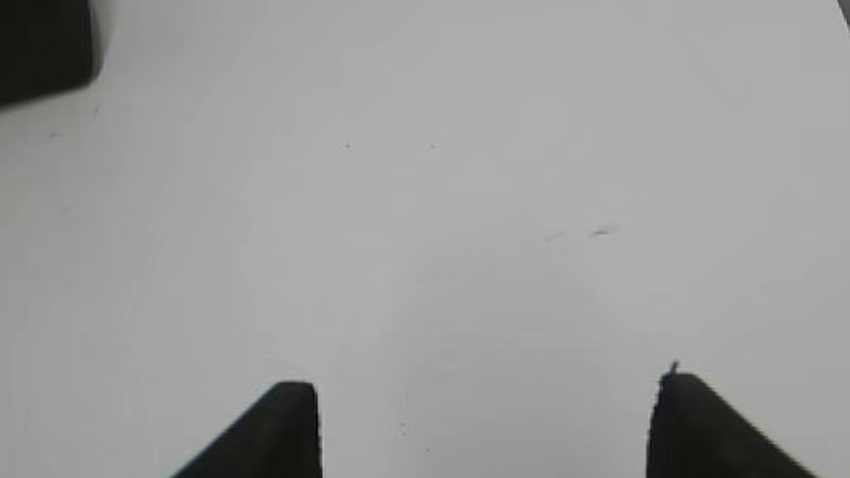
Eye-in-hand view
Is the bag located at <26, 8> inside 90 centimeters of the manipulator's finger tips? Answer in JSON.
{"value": true}

